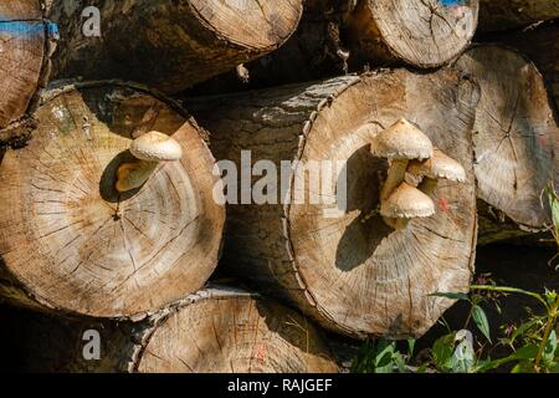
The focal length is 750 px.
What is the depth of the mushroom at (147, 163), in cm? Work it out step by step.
Edge pixels: (115, 188), (178, 142)
True span ≈ 26.8 cm
Span in the image = sqrt((178 - 115)^2 + (188 - 142)^2) = 78 px
Depth = focal length * true span / span in the image = 750 * 26.8 / 78 = 257.7 cm
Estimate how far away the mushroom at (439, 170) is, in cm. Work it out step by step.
Edge pixels: (404, 176), (465, 170)
True span ≈ 24.6 cm
Span in the image = sqrt((465 - 404)^2 + (176 - 170)^2) = 61 px
Depth = focal length * true span / span in the image = 750 * 24.6 / 61 = 302.5 cm
